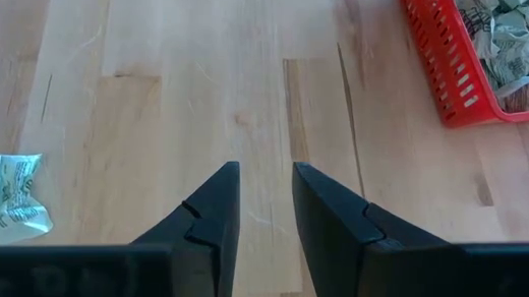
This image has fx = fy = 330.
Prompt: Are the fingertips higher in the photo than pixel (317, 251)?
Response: Yes.

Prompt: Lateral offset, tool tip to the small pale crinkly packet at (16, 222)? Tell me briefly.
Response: 14.0 cm to the left, roughly.

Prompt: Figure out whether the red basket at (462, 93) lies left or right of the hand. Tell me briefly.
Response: Right.

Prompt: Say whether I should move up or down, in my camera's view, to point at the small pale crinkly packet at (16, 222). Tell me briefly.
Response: Down.

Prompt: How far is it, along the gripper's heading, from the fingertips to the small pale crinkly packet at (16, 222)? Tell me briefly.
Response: Roughly 6.1 cm ahead of the tips.

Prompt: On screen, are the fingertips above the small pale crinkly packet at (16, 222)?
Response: Yes.

